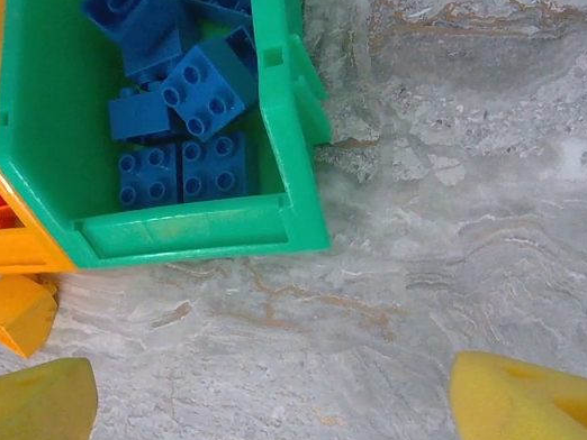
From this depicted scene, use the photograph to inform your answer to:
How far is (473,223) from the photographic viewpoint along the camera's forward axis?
186 mm

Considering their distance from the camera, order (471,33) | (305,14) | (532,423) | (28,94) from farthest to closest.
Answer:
(305,14) > (471,33) > (28,94) > (532,423)

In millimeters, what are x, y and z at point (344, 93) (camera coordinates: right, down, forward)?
(24, -61, 210)

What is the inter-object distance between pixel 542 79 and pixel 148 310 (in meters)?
0.21

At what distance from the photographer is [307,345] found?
0.653ft

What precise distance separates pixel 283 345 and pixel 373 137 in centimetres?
10.4

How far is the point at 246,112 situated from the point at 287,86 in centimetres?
7.7

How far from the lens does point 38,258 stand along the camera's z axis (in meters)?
0.20

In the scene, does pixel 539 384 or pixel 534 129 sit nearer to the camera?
pixel 539 384

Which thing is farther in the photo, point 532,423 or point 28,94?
point 28,94

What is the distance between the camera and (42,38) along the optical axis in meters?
0.18

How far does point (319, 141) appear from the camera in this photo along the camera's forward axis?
0.20m

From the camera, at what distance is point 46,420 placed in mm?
74

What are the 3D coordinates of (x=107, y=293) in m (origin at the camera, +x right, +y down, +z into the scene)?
(-0.102, 0.040, 0.234)

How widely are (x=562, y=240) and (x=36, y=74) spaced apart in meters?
0.22

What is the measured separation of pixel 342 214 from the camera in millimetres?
203

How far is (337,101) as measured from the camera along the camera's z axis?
21.1cm

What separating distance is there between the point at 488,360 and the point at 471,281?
10.2 centimetres

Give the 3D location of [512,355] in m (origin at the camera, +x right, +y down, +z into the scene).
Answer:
(0.085, 0.052, 0.175)

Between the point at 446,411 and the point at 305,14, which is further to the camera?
the point at 305,14

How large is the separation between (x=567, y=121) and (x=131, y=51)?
0.19 m

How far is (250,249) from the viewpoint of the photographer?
178 mm

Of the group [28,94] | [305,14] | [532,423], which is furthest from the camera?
[305,14]
